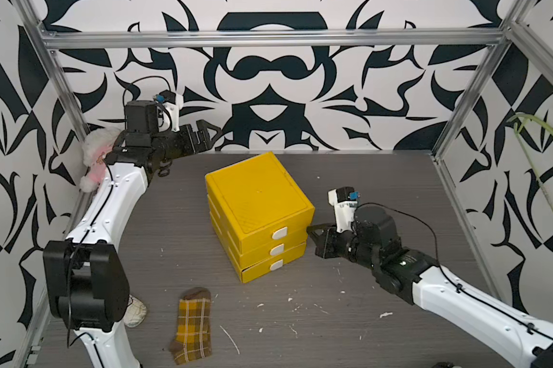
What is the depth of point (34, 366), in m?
0.820
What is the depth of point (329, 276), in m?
0.949
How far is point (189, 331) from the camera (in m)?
0.851
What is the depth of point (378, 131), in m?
1.211
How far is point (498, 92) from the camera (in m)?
0.987
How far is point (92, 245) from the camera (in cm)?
49.6
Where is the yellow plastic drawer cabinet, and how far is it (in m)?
(261, 219), 0.801 m
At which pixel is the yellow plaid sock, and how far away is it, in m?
(193, 341), 0.832 m
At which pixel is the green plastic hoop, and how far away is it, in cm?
(528, 118), 84.1 cm
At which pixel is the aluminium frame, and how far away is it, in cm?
(510, 37), 90.5 cm
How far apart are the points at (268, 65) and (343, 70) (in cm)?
21.8
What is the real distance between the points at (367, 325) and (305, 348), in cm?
16.5
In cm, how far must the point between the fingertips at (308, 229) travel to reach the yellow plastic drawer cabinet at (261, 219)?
11.5
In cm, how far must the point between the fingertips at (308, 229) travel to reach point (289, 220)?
5.9
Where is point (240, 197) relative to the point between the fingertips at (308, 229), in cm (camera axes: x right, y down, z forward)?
-15.6, -7.4, 0.8
